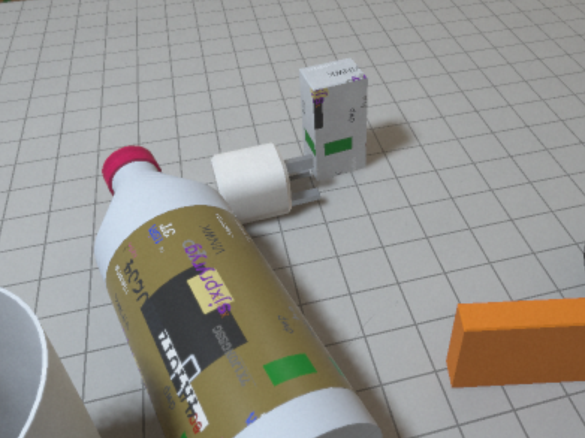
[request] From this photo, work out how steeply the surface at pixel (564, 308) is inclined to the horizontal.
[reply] approximately 0°
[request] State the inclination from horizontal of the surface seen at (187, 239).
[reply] approximately 4°
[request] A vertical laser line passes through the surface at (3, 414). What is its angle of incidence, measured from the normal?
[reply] approximately 88°
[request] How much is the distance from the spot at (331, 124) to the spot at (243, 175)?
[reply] approximately 62 millimeters
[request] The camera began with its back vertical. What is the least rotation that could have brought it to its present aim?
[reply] approximately 46°
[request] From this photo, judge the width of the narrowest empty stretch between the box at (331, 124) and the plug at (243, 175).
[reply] approximately 4 millimeters
